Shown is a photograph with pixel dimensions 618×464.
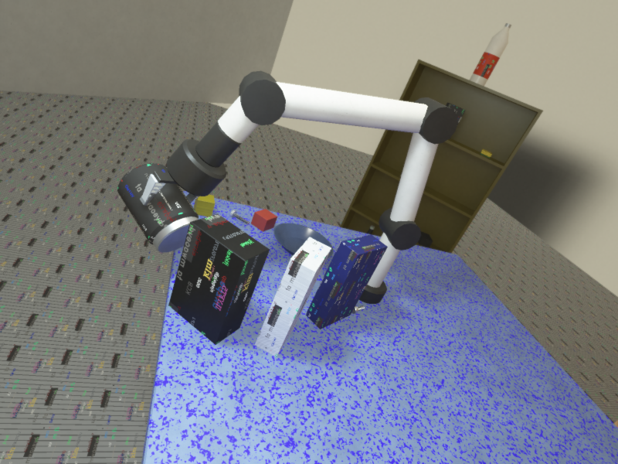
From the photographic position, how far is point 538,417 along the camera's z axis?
27.41 inches

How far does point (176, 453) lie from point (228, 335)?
0.190 m

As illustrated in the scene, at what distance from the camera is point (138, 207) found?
23.76 inches

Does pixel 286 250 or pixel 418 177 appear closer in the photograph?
pixel 418 177

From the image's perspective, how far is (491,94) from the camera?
7.043ft

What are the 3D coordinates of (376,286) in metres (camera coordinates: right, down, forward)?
(0.144, 0.116, 0.808)

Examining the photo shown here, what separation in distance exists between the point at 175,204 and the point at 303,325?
0.300 meters

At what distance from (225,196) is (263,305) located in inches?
86.27

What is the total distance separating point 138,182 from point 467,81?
6.459ft

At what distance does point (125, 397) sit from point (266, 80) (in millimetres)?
1182

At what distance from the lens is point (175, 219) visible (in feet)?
1.966

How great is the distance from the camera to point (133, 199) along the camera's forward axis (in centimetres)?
60.7

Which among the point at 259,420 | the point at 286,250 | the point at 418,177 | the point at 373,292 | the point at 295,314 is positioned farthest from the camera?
the point at 286,250

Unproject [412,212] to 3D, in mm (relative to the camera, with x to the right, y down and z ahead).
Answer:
(196, -37, 724)

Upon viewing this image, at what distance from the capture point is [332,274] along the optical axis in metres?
0.648

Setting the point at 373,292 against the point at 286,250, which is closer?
the point at 373,292

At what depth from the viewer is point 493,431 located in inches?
24.58

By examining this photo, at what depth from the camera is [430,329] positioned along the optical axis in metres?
0.813

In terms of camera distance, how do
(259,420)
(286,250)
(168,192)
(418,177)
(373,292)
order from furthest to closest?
(286,250) → (373,292) → (418,177) → (168,192) → (259,420)

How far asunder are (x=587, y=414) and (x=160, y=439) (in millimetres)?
807

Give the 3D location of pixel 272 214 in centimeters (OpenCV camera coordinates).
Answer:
(-8.9, -4.2, 92.6)

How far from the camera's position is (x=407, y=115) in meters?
0.614
